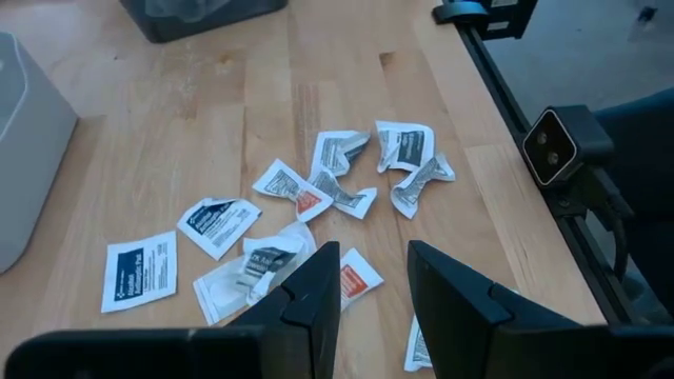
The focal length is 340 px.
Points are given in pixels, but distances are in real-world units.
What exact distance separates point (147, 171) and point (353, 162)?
179mm

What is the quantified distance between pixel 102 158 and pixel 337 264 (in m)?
0.309

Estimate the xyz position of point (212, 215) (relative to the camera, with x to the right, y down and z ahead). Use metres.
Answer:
(-0.099, 0.018, 0.265)

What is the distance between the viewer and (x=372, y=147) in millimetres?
291

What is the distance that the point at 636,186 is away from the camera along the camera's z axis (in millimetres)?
459

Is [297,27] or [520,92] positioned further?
[520,92]

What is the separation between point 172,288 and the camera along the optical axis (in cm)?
23.6

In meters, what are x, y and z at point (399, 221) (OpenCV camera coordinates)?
(0.044, 0.021, 0.251)

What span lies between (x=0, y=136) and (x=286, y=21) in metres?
0.291

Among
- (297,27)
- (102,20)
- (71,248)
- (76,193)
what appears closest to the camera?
(71,248)

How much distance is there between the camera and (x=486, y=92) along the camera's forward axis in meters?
0.317

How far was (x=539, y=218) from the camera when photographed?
24.4 cm

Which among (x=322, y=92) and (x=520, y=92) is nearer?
(x=322, y=92)

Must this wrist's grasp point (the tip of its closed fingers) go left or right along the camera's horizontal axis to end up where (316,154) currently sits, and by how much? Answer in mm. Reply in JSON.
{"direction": "left", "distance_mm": 30}

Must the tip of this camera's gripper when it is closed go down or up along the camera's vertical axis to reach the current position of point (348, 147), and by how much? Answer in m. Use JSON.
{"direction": "up", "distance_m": 0.055}

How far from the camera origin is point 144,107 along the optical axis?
0.339 meters

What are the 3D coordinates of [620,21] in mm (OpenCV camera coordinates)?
(1408, -858, 1691)

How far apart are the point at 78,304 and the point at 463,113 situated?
33.7 centimetres

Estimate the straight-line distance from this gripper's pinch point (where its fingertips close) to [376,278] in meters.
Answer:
0.124

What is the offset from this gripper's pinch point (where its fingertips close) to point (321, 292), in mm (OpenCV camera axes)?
(-14, 2, -38)

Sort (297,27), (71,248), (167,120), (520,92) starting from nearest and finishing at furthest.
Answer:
(71,248)
(167,120)
(297,27)
(520,92)

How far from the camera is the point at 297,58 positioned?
36.4cm

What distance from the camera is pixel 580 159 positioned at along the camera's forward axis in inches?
8.41

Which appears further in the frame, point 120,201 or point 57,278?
point 120,201

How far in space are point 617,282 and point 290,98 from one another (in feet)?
0.967

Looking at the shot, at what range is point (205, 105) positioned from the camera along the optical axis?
1.097 ft

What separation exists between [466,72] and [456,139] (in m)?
0.090
